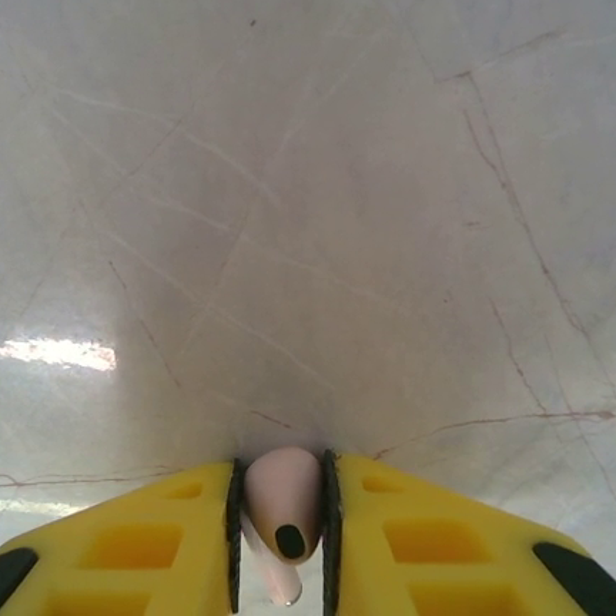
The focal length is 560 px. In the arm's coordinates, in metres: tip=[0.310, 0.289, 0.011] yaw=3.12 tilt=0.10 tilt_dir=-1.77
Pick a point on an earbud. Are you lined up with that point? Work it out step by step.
Earbud: pixel (285, 505)
Where the gripper would land: (280, 486)
Offset right in the picture ≈ 0.000 m
Offset up in the picture ≈ 0.005 m, after correcting for the viewing angle (in raw pixels, the point is below the landing spot)
Picture right, in the arm's axes = (cos(yaw), sin(yaw)) = (cos(3.12), sin(3.12)) = (-1.000, 0.022)
Picture up, in the arm's axes = (-sin(yaw), cos(yaw)) = (-0.022, -1.000)
Move = offset right · picture right + offset up · picture up = 0.000 · (-1.000, 0.022) + 0.005 · (-0.022, -1.000) = (0.000, -0.005) m
Target = tip + move = (0.310, 0.289) + (0.000, -0.005) = (0.310, 0.284) m
Distance to move = √(0.000² + (-0.005)²) = 0.005 m
Lined up (within 0.02 m)? 0.005 < 0.02, so yes
